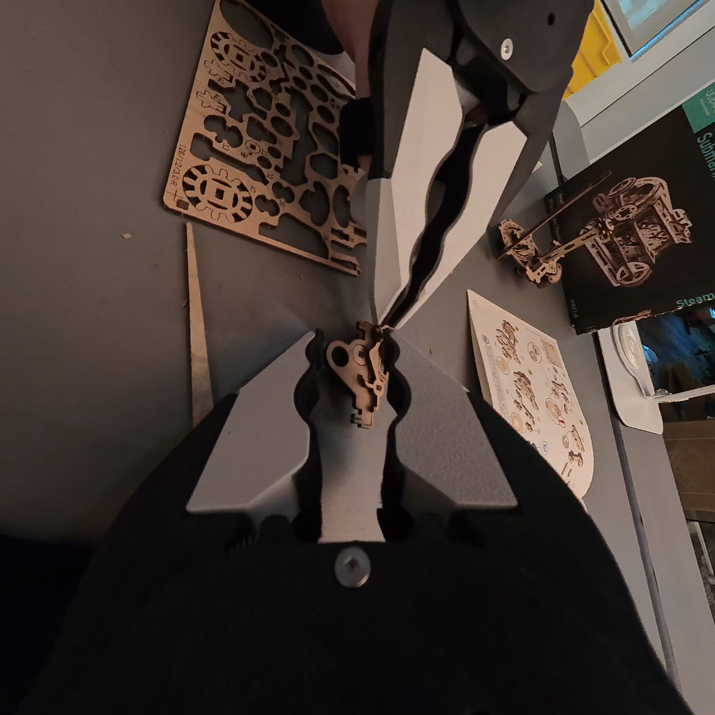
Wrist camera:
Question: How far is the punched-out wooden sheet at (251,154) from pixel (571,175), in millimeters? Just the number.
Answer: 567

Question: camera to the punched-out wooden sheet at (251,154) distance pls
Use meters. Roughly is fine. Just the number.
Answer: 0.16

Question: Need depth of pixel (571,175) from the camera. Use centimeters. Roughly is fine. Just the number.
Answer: 50

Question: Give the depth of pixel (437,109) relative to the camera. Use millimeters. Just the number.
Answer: 112

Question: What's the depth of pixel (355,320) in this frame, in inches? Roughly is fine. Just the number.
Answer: 7

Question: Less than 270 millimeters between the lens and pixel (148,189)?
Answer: Yes

